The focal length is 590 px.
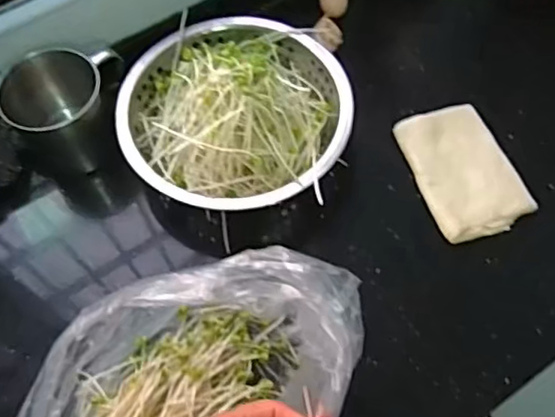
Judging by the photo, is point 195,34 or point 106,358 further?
point 195,34

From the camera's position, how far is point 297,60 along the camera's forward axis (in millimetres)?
745

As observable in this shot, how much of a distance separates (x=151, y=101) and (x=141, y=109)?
2.0 cm

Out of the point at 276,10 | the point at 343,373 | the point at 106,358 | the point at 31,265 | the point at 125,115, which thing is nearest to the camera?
the point at 343,373

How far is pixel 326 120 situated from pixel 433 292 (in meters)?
0.237

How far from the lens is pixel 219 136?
0.634m

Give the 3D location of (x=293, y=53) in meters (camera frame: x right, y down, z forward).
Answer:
(0.020, -0.197, 0.746)

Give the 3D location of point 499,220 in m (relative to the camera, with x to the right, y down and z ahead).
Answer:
(0.253, 0.013, 0.670)

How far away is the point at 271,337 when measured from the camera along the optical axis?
0.617m

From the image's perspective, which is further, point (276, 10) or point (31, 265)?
point (31, 265)

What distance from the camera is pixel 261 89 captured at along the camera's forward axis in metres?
0.648

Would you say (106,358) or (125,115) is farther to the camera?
(125,115)

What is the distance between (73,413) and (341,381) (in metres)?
0.277

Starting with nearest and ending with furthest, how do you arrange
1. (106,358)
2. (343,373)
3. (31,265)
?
1. (343,373)
2. (106,358)
3. (31,265)

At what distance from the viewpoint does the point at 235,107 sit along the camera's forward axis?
63.6cm

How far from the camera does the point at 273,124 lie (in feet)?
2.210

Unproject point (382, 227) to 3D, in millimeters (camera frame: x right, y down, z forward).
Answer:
(122, 22, 681)

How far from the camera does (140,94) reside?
0.711 meters

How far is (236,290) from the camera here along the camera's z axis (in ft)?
1.811

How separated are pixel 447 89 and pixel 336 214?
0.253 meters

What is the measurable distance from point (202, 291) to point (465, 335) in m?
0.289

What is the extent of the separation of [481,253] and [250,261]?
295mm

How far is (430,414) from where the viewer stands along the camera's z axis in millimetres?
584
